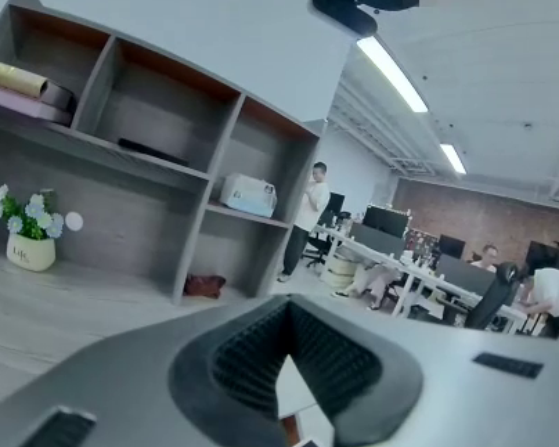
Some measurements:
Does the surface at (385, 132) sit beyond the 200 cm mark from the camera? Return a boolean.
True
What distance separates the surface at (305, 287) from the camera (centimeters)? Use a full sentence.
In this image, the depth of the surface at (305, 287) is roughly 240.5 cm.
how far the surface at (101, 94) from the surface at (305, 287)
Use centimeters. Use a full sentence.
The vector from the surface at (101, 94) to the surface at (305, 287) has a length of 242.0 cm.
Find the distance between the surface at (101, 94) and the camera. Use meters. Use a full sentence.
Looking through the camera, the surface at (101, 94) is about 0.310 m away.
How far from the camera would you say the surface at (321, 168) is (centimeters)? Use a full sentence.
From the lens, the surface at (321, 168) is about 222.4 cm away.
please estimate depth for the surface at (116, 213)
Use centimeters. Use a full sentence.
Relative to the camera, the surface at (116, 213) sits at a depth of 44.6 cm.
